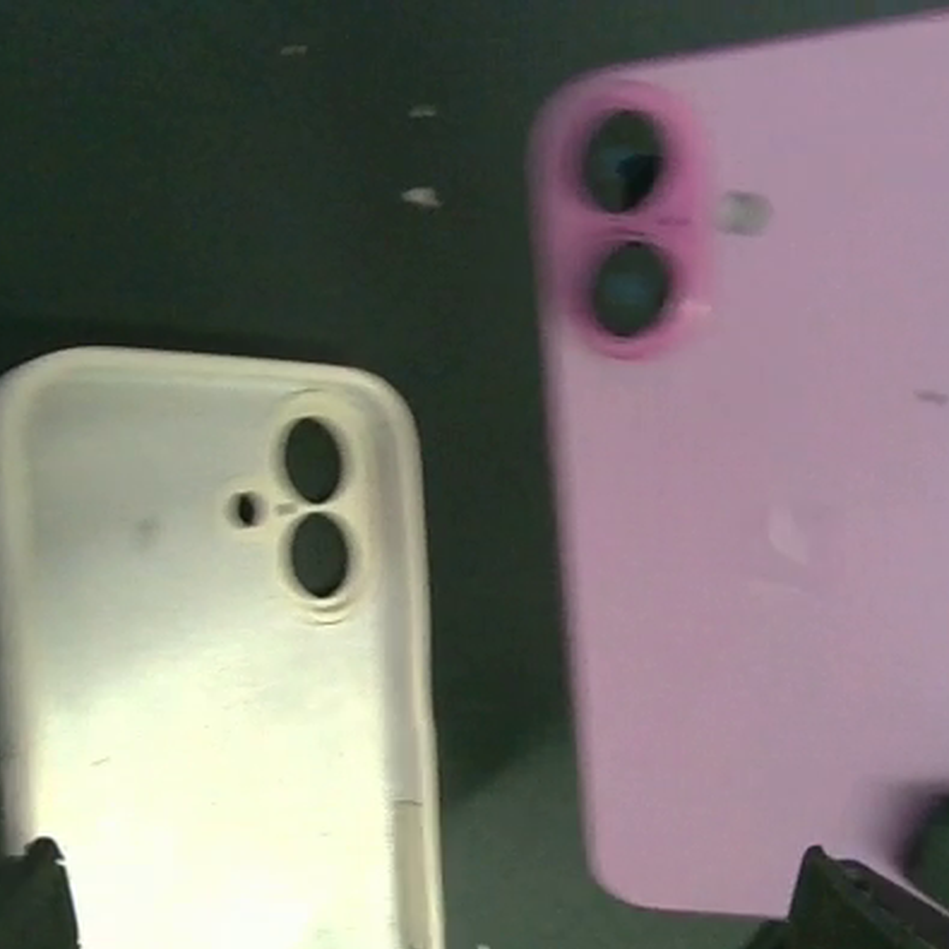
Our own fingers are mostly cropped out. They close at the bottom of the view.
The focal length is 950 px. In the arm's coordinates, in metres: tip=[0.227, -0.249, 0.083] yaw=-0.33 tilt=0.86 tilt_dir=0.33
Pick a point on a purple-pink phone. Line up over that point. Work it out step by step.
Purple-pink phone: pixel (798, 239)
Where the gripper would land: (126, 803)
Error right in the image ≈ 0.065 m
Error up in the image ≈ 0.085 m
Image right, in the arm's axes = (cos(yaw), sin(yaw)) = (cos(-0.33), sin(-0.33)) = (0.946, -0.324)
Image up, in the arm's axes = (-sin(yaw), cos(yaw)) = (0.324, 0.946)
Move = error right · image right + error up · image up = 0.065 · (0.946, -0.324) + 0.085 · (0.324, 0.946) = (0.089, 0.059) m
Goal = tip + move = (0.227, -0.249) + (0.089, 0.059) = (0.316, -0.190) m
Distance to move = √(0.089² + 0.059²) = 0.107 m
Lined up to begin with (within 0.02 m)? 0.107 ≥ 0.02, so no
